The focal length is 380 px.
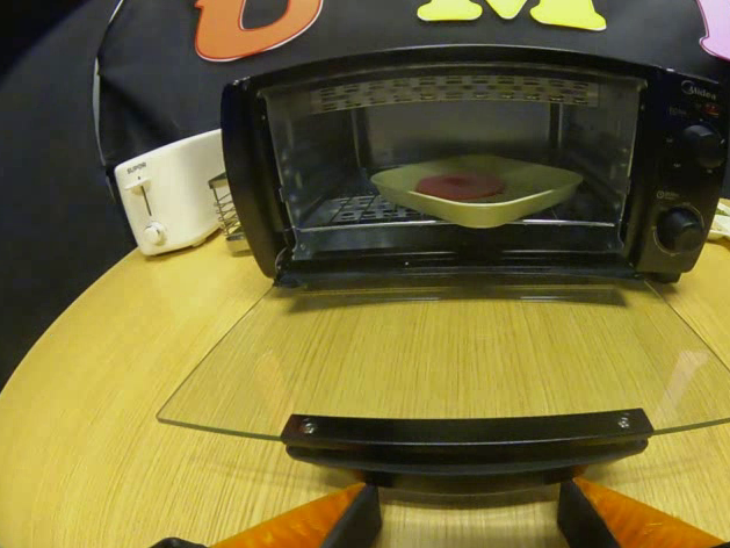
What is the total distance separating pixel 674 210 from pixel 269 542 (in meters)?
0.276

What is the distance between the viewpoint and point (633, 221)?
186 millimetres

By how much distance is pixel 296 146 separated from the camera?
0.900 ft

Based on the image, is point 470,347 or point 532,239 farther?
point 532,239

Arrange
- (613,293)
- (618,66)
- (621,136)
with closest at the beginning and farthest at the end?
1. (618,66)
2. (621,136)
3. (613,293)

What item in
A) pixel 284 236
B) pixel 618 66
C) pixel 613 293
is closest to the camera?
pixel 618 66

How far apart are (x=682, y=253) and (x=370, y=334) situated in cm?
21.6

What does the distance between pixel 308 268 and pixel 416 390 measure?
0.129 metres

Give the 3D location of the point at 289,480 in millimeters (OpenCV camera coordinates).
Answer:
(-42, 104, 147)

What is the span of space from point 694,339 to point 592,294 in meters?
0.081

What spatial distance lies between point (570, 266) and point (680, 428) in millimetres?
132

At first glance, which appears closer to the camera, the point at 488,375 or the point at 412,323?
the point at 488,375

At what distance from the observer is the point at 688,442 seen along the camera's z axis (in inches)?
4.14

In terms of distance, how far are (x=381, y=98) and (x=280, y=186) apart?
0.113m

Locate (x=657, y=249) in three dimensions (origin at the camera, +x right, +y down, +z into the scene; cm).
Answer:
(18.2, -2.7, 18.4)

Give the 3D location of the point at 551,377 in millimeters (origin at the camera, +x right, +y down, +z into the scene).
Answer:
(95, 60, 166)

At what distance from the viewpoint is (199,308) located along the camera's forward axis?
1.013 ft

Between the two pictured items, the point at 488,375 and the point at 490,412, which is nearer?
the point at 490,412

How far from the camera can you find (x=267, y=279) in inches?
12.90

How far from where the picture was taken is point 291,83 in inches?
7.84

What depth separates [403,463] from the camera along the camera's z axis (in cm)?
11.6

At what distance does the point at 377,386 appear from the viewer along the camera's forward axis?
0.189 meters

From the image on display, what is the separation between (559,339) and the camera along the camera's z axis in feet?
0.621
